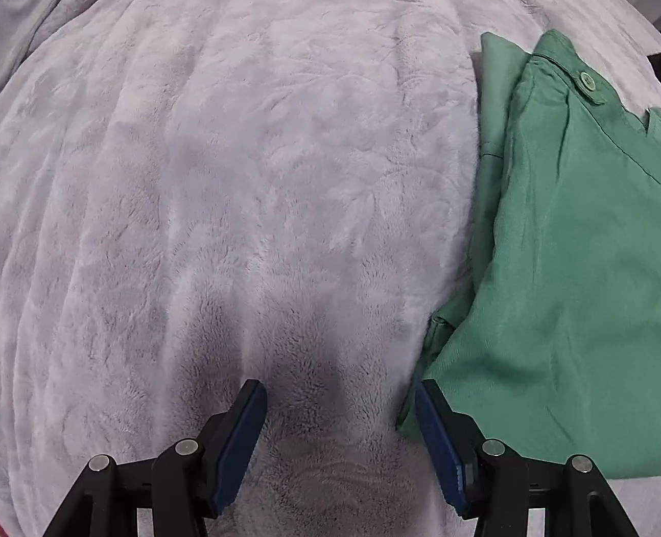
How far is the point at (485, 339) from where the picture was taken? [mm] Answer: About 115 mm
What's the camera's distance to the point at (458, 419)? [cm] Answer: About 8.3 cm
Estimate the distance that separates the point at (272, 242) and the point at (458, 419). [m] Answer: About 0.099 m
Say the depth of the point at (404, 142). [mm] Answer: About 149 mm
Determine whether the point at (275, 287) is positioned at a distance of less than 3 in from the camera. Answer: No
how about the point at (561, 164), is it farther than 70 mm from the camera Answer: Yes
